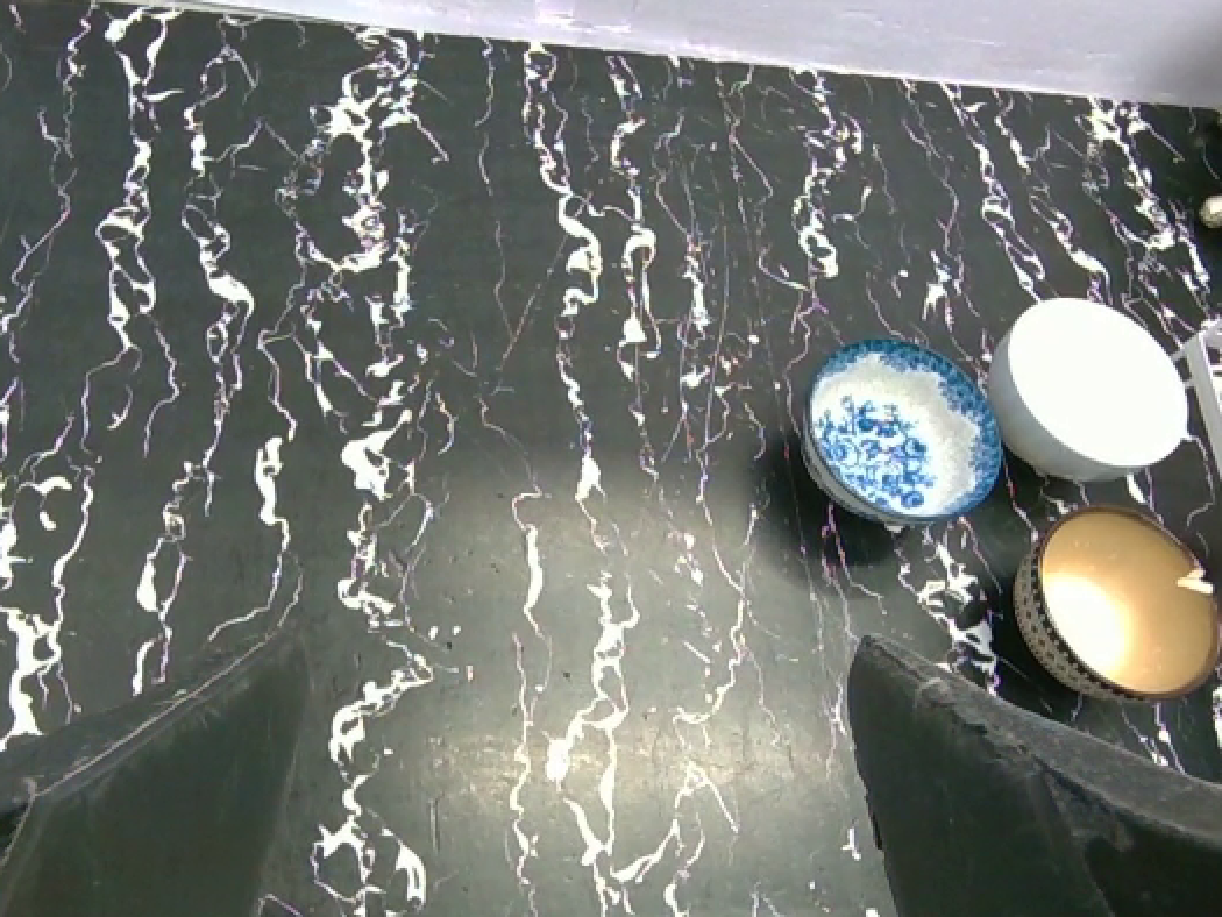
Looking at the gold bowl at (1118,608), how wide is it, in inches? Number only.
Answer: 4.5
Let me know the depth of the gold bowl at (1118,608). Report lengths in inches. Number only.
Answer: 20.8
